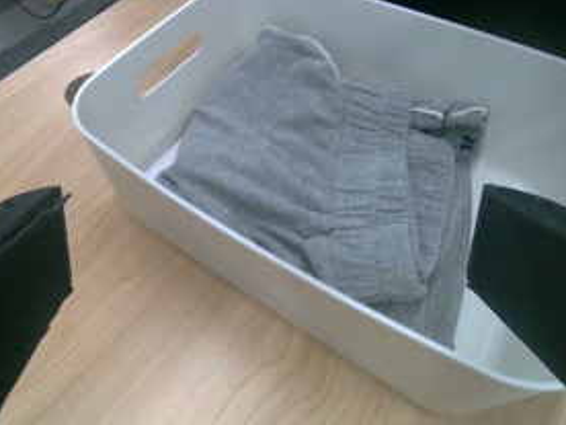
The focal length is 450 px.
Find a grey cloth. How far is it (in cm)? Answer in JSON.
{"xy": [304, 165], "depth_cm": 28.5}
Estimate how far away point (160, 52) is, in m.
0.304
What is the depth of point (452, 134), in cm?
30.4
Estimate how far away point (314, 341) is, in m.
0.259
